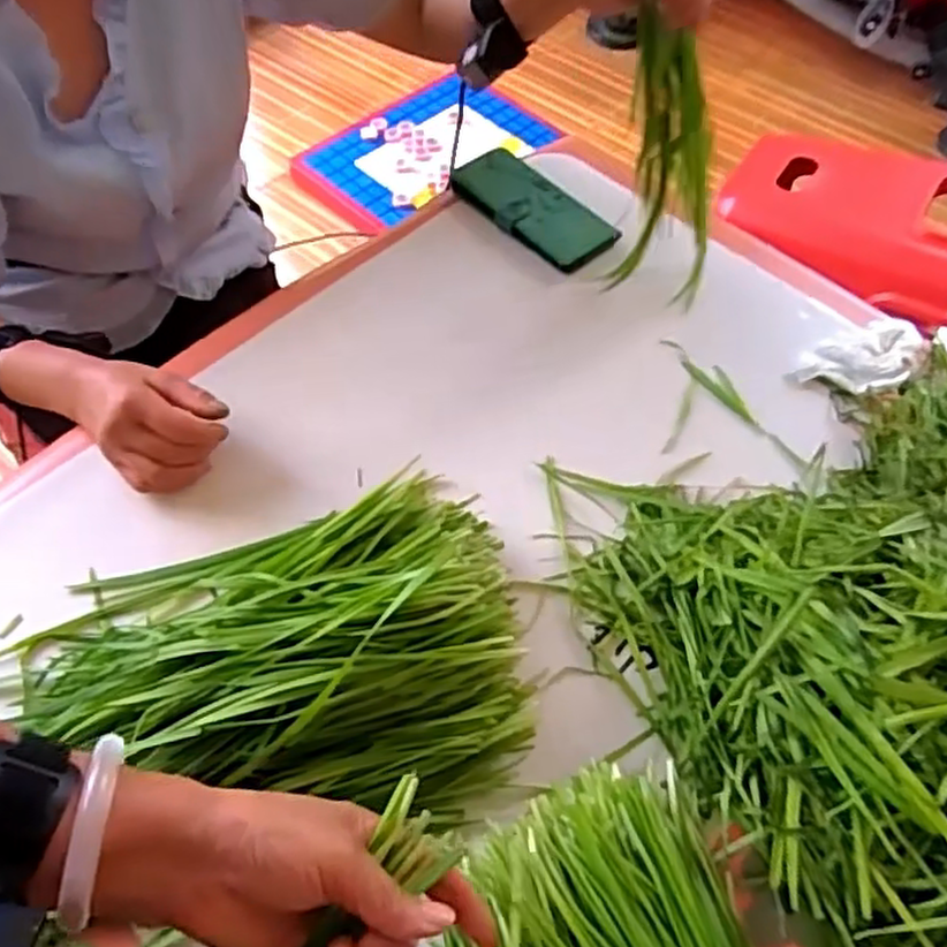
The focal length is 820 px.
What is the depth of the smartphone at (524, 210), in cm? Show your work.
Edge pixels: (466, 162), (596, 257)
Actual size parallel to the image plane ≈ 15.6 cm
Size in pixels = √((596 − 466)² + (257 − 162)²) = 161 px
Distance from the camera = focal length × actual size / size in pixels = 820 × 15.6 / 161 = 79.5 cm
